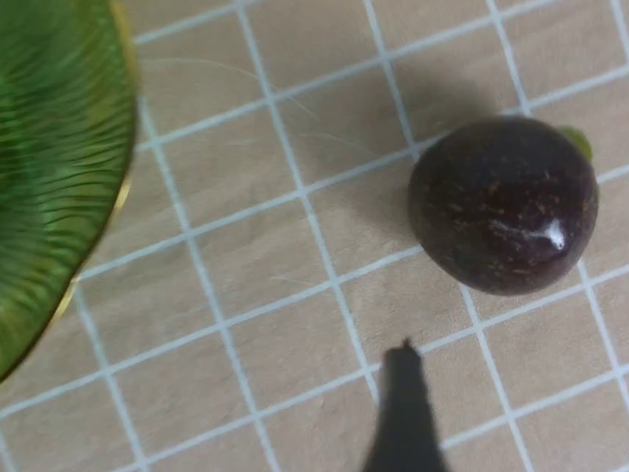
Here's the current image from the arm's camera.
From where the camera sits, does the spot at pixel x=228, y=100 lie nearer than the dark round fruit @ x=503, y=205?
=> No
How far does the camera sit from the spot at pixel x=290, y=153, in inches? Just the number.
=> 11
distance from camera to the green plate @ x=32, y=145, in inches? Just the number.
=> 10
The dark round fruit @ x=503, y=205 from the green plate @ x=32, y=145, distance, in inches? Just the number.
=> 7
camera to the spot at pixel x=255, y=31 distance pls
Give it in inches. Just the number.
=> 11
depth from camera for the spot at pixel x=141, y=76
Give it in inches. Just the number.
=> 11
